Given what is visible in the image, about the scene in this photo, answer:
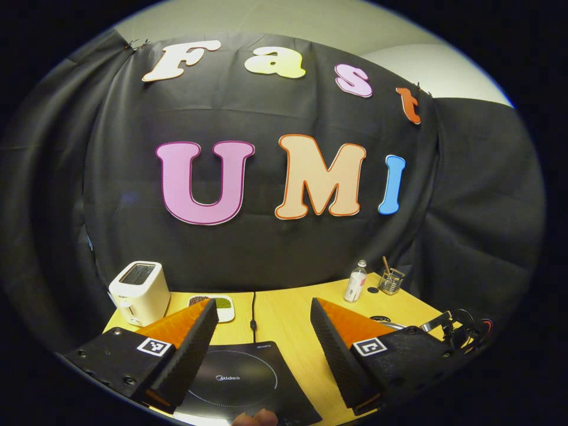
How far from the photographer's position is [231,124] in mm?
490

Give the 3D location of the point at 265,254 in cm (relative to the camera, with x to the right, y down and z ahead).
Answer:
(-6.0, 16.2, 63.0)

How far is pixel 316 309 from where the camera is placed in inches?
5.00

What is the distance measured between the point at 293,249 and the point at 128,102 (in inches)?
33.42

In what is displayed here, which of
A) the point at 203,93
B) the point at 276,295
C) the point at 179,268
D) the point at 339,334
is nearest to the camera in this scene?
the point at 339,334

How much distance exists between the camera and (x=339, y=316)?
10.9 cm

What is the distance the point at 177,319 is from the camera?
3.54 inches

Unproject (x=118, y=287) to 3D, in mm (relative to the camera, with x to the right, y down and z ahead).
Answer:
(-418, 220, 305)

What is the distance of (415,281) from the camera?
2.852 feet

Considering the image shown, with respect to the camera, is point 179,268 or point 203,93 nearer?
point 203,93

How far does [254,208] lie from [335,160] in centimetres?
32.6

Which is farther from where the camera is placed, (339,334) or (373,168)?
(373,168)

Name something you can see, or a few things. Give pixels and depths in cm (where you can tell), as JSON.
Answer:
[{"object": "black induction cooktop", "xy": [247, 381]}, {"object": "desk", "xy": [287, 313], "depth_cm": 53.9}, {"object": "small divided dish", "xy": [225, 306], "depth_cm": 52.4}, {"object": "bottle", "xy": [356, 282], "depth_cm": 58.5}, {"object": "glass cup", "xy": [392, 282]}, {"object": "white toaster", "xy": [139, 293], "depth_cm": 32.3}]

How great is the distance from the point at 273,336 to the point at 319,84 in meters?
0.938

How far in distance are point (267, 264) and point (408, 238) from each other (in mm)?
742

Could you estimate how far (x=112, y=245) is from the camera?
0.455 meters

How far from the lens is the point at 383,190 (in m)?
0.701

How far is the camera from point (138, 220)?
1.566ft
